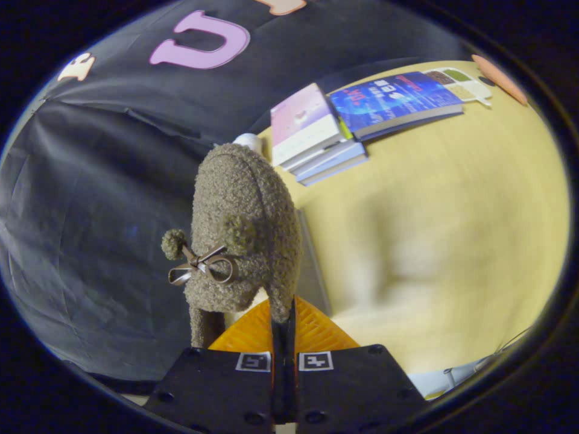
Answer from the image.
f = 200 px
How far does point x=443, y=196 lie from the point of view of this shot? Approximately 257 mm
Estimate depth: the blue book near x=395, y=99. Approximately 282 mm
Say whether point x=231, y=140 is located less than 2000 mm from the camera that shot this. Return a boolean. True
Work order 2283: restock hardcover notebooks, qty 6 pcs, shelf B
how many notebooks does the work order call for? 6 pcs
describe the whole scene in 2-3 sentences A gripper with black and orange parts and two printed markers is at a fuzzy brown item that has a bow and pompoms. Behind it, several books sit on a light yellow wood-look surface, with a blurry patch to the right. Black sheeting with colored cutout letters, including a purple U, covers the left and top.
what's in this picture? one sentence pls A fisheye view of a gripper at a fuzzy brown item with a bow and pompoms, with books on a pale yellow tabletop and black sheeting on the left.
